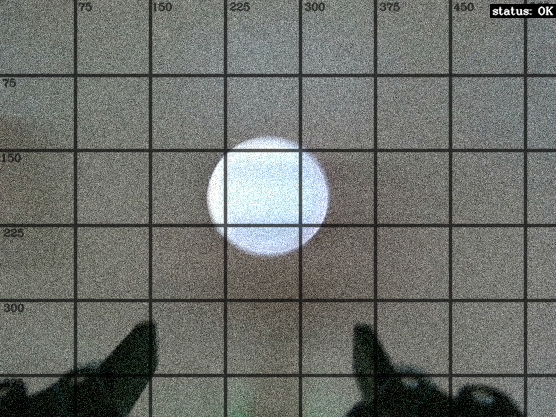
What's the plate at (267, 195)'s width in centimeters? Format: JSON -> {"answer_cm": 19}
